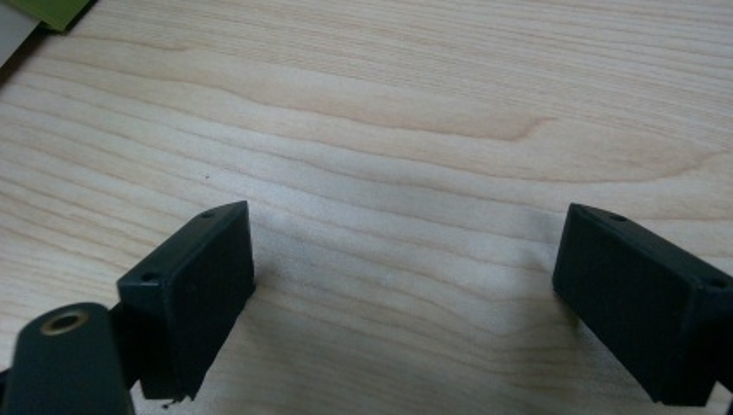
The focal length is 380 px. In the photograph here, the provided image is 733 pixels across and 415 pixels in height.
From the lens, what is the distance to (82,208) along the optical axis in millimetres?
112

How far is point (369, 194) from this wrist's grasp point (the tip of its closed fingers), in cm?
1.3

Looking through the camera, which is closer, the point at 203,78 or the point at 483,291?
the point at 483,291

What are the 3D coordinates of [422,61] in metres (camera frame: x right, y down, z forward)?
(0.021, -0.054, 0.138)

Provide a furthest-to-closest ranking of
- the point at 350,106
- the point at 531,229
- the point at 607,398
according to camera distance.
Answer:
the point at 350,106 → the point at 531,229 → the point at 607,398

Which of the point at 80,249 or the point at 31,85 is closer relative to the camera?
the point at 80,249

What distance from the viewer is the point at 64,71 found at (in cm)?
13.8

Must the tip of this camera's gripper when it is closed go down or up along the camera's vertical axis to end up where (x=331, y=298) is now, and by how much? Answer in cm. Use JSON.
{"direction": "down", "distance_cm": 1.7}

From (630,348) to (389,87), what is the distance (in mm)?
102

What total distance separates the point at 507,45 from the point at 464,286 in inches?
3.80

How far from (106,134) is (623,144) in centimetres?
17.0

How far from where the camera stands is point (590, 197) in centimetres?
11.1

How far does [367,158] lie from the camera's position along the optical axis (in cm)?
11.9

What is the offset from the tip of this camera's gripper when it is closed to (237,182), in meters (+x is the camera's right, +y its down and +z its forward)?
(-0.048, -0.014, 0.003)

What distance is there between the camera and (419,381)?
0.292 ft

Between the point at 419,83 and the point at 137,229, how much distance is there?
102 mm

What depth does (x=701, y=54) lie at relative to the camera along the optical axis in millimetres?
138

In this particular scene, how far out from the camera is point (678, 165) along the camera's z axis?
0.116 metres

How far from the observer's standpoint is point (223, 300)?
0.075 meters

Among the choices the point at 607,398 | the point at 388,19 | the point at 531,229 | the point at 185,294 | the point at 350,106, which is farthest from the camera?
the point at 388,19

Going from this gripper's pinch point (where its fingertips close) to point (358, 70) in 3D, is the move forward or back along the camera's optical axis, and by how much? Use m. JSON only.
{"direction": "forward", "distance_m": 0.024}

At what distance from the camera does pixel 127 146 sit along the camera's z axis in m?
0.122

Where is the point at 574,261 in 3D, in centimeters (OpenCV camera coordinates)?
(4.6, 1.2, 8.3)

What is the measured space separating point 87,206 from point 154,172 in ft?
0.069

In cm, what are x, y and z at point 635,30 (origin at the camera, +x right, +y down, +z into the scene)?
(10.5, -6.9, 14.5)
